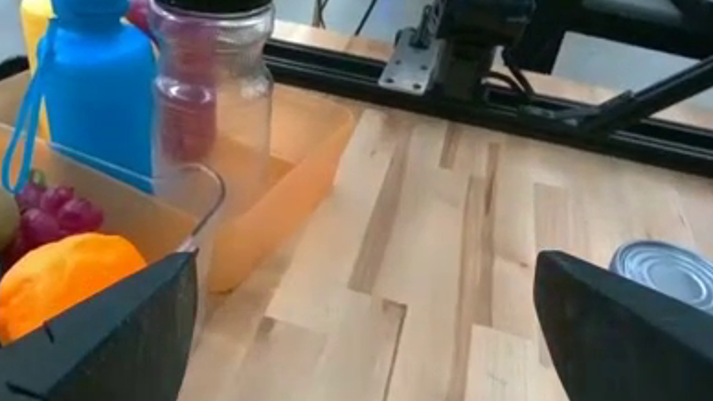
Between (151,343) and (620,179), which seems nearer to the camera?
(151,343)

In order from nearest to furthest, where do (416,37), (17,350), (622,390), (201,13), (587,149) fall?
1. (17,350)
2. (622,390)
3. (201,13)
4. (587,149)
5. (416,37)

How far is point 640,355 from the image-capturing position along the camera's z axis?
82 mm

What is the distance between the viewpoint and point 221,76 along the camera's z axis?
1.043 feet

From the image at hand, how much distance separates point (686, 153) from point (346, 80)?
346 mm

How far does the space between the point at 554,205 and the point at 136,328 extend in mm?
496

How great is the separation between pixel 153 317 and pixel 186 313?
0.016 meters

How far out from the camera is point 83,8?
34.0 cm

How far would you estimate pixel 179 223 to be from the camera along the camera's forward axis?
351 mm

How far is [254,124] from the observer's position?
1.134 feet

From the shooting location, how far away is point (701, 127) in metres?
0.648

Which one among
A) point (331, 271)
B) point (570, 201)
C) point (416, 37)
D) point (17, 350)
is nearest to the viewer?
point (17, 350)

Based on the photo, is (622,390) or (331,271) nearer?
(622,390)

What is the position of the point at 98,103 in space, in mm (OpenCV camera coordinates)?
(-163, -61, 361)

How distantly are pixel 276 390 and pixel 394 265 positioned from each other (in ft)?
0.447

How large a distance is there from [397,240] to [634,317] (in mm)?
379

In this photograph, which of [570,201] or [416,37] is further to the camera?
[416,37]

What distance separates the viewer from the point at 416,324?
0.396 meters

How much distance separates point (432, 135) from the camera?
0.599 metres

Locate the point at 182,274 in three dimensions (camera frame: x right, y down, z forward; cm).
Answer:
(-2.8, 1.2, 9.5)

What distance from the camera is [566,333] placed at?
3.93 inches

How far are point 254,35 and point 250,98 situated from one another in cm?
3.7

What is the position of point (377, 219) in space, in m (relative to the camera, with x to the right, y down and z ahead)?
(0.016, 0.015, 0.479)
